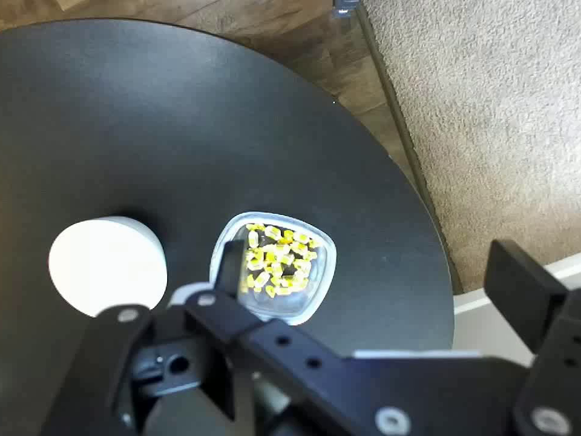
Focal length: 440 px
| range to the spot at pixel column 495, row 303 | 15.6 cm |
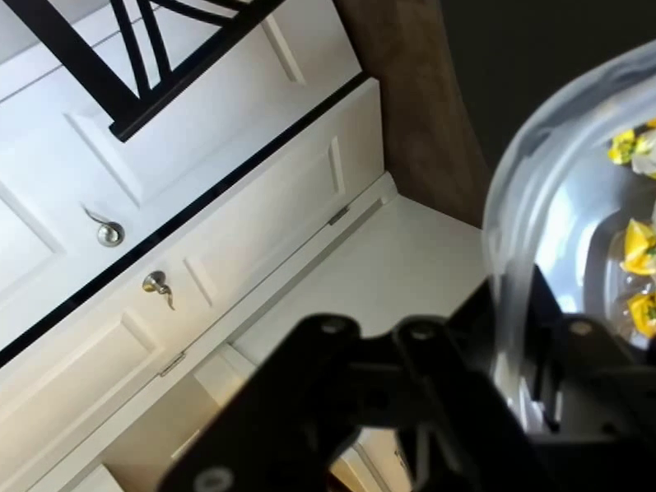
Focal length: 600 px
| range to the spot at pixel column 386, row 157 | 204.4 cm |
